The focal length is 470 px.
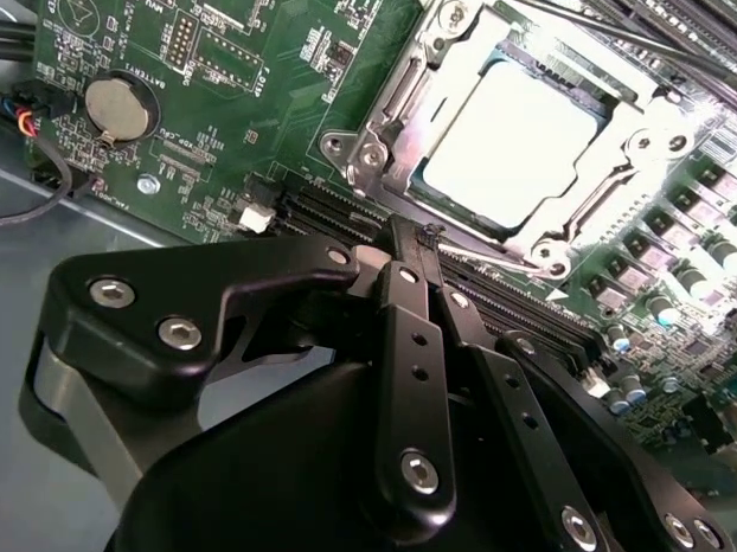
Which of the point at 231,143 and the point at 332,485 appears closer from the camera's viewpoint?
the point at 332,485

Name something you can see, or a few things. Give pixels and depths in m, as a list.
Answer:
- coin battery (120, 106): 0.147 m
- cpu cover (402, 103): 0.140 m
- thin metal locking lever (495, 260): 0.173 m

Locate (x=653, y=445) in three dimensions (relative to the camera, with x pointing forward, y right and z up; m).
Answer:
(0.229, 0.140, -0.084)

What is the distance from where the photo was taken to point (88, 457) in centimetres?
6.9

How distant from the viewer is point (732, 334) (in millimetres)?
187

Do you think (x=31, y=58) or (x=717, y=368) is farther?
(x=717, y=368)

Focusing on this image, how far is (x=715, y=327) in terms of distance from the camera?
186 millimetres

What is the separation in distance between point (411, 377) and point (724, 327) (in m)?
0.17

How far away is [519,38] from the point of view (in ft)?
0.43

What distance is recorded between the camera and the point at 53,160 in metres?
0.15

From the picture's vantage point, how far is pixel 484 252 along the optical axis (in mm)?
173

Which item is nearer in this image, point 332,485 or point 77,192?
point 332,485

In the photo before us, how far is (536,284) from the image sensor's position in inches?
7.12

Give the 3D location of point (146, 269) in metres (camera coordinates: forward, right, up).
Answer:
(0.078, -0.037, 0.001)

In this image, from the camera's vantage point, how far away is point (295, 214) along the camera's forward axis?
0.17 meters

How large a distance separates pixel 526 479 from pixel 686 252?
0.14 m

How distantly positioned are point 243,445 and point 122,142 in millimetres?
128

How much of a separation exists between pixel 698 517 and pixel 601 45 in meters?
0.12
